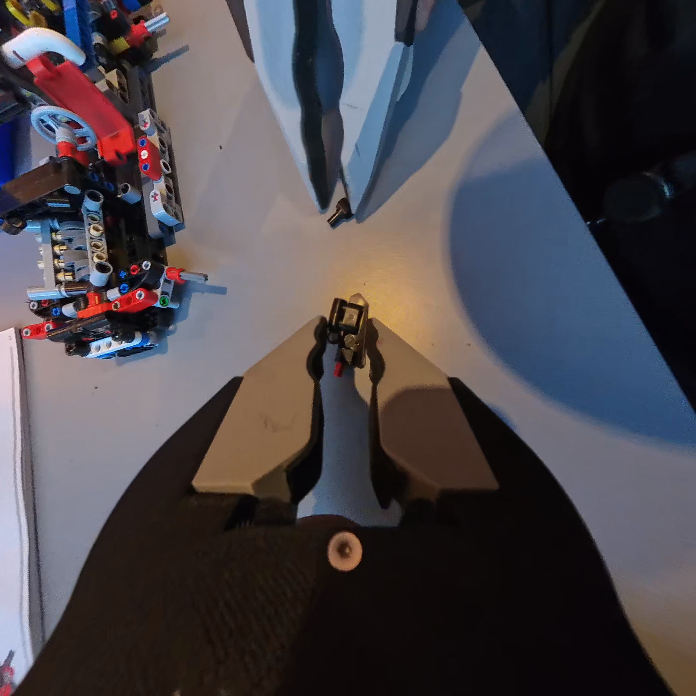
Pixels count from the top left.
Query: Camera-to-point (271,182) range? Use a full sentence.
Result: The distance from the camera to point (271,182) is 17.5 cm.
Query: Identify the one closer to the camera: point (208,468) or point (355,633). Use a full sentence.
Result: Of point (208,468) and point (355,633), the shallower in depth is point (355,633).
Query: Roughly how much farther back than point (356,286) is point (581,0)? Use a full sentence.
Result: Along the viewing axis, point (581,0) lies beyond point (356,286) by 6.3 cm.
